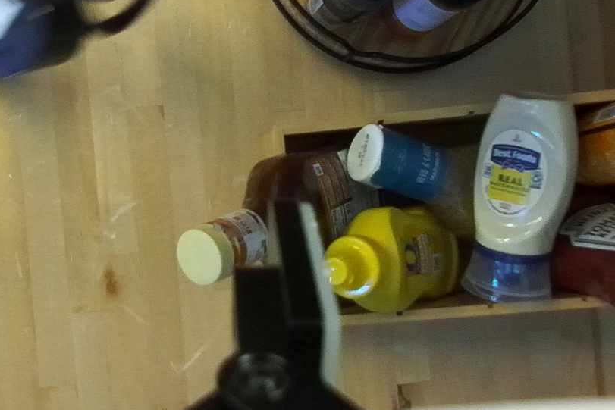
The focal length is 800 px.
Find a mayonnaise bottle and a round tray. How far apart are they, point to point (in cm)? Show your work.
Mayonnaise bottle: pixel (528, 141), depth ≈ 50.8 cm
Round tray: pixel (361, 42), depth ≈ 61.3 cm
Gap across the image ≈ 12.3 cm
Depth gap = 61.3 - 50.8 = 10.5 cm
Straight-line distance = sqrt(gap across the image^2 + depth gap^2) = sqrt(12.3^2 + 10.5^2) = 16.2 cm
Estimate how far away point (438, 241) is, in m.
0.564
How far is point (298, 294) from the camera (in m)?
0.131
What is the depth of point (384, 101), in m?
0.641
